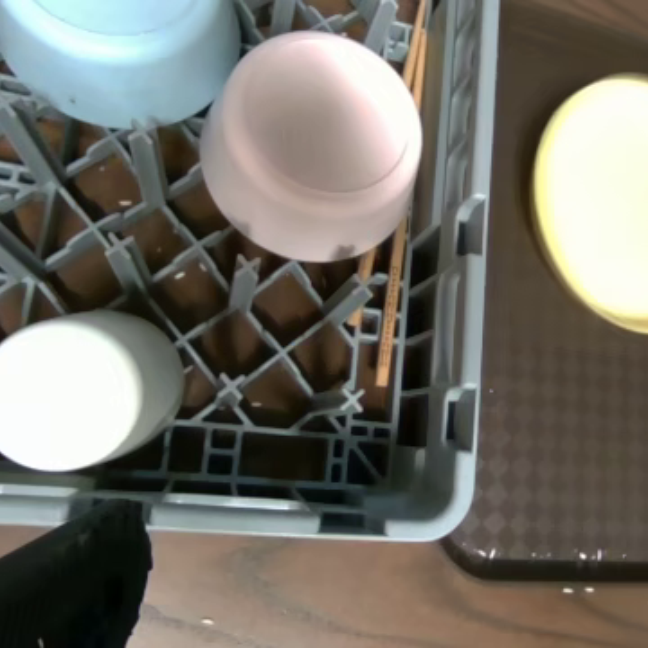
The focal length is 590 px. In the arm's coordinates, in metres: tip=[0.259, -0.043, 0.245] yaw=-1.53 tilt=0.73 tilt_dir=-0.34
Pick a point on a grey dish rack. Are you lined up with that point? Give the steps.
Grey dish rack: pixel (346, 468)
Spot straight below the gripper: (256, 472)
Gap right in the picture: about 0.050 m
Gap up in the picture: about 0.002 m
Picture right, in the arm's axes = (cos(yaw), sin(yaw)) = (cos(-1.53), sin(-1.53)) = (0.041, -0.999)
Picture up, in the arm's axes = (-sin(yaw), cos(yaw)) = (0.999, 0.041)
Move = gap right * picture right + gap up * picture up = 0.050 * (0.041, -0.999) + 0.002 * (0.999, 0.041) = (0.004, -0.050) m
Goal = tip + move = (0.259, -0.043) + (0.004, -0.050) = (0.263, -0.093) m
Distance to move = sqrt(0.004^2 + (-0.050)^2) = 0.050 m
Lined up (within 0.02 m)? 0.050 >= 0.02, so no
